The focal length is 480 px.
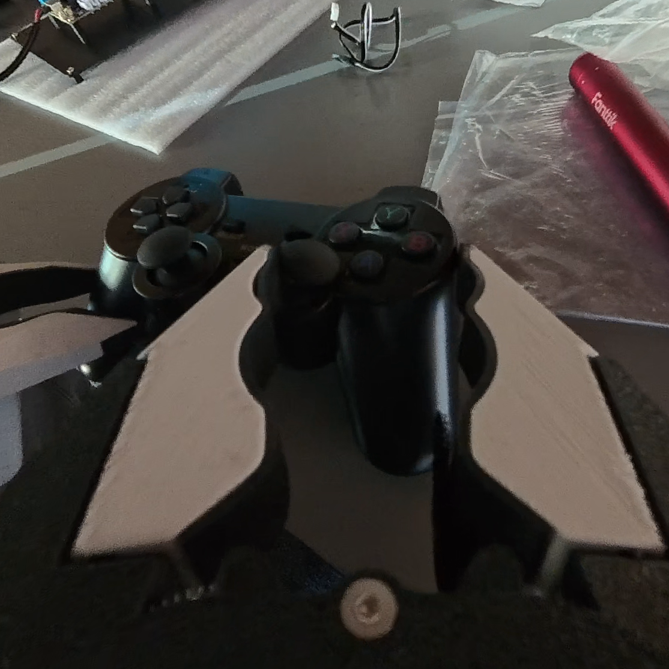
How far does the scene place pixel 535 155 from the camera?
213mm

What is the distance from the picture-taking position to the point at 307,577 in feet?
0.513

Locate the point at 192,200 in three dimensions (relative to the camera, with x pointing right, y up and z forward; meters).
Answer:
(-0.052, 0.052, 0.184)

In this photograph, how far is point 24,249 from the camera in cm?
27.9

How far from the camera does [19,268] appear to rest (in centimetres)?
19.3

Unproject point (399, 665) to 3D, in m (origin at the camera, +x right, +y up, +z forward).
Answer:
(0.007, -0.032, 0.050)

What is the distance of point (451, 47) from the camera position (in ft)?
0.909

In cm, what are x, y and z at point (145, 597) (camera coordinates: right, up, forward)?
(-2.1, -3.0, 6.1)

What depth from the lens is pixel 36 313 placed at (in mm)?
241

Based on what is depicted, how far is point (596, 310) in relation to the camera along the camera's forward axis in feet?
0.552

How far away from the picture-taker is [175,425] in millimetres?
82

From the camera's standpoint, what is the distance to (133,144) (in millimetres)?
307
